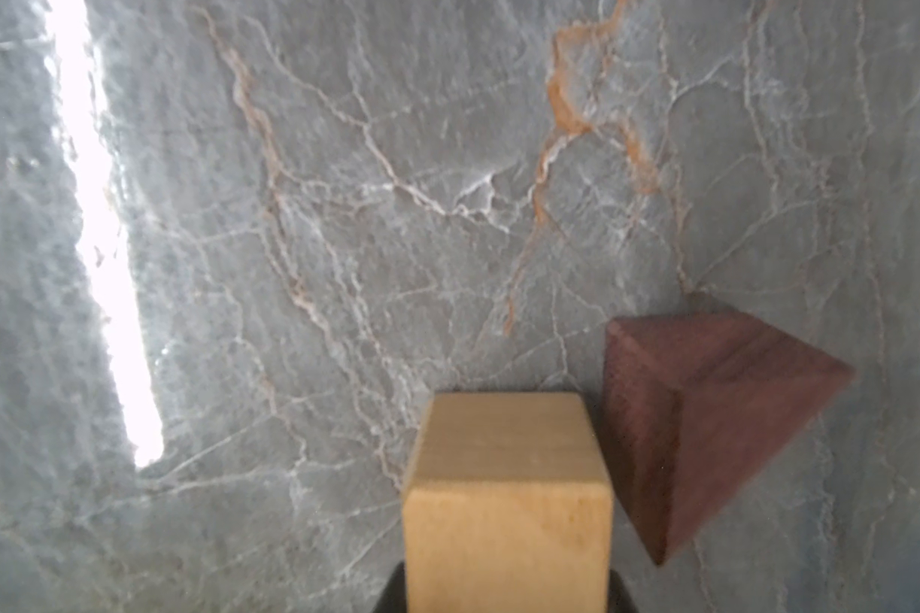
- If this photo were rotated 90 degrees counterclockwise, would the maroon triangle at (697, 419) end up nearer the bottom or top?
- Top
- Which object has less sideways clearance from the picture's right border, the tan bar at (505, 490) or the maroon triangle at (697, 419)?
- The maroon triangle
